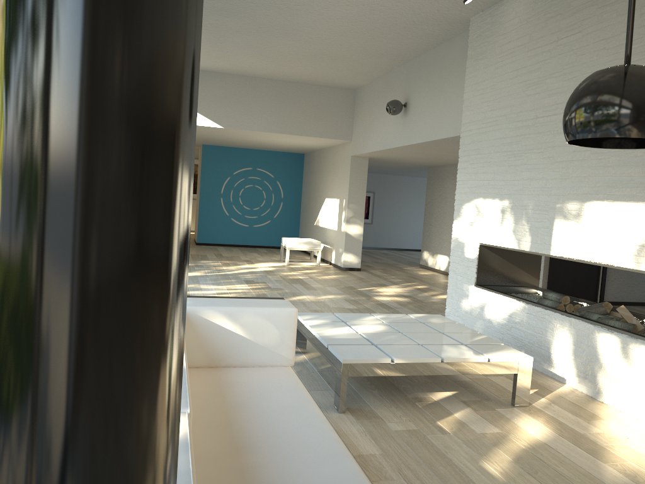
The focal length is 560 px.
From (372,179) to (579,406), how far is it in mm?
11127

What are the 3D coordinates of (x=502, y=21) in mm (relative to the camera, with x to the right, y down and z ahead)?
(1595, -1888, 4936)

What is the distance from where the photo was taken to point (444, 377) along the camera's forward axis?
12.7 feet

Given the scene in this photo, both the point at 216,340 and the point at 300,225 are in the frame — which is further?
the point at 300,225

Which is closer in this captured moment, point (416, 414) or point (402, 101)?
point (416, 414)

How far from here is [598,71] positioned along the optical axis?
55.9 inches

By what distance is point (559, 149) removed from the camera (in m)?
4.13

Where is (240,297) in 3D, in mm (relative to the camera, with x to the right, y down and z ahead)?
(-421, 323, 2863)

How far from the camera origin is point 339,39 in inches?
256

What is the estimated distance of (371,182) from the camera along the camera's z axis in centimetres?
1433

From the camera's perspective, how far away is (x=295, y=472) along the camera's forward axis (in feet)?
5.35

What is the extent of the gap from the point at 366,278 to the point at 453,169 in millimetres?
2692

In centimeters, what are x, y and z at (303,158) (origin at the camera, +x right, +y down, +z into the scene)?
(-42, -174, 1271)

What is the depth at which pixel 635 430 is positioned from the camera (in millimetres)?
3147

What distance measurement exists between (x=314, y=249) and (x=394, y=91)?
3.34m

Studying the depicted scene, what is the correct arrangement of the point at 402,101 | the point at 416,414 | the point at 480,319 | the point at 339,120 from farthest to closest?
the point at 339,120, the point at 402,101, the point at 480,319, the point at 416,414

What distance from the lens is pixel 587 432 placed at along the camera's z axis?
3077 millimetres

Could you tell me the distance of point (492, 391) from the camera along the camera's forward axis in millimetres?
3669

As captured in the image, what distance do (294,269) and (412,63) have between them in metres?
3.83

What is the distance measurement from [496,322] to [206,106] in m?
5.84

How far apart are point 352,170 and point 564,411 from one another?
651cm

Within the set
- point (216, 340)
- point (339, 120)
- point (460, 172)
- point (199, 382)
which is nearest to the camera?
point (199, 382)

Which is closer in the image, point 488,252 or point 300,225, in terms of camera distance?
point 488,252
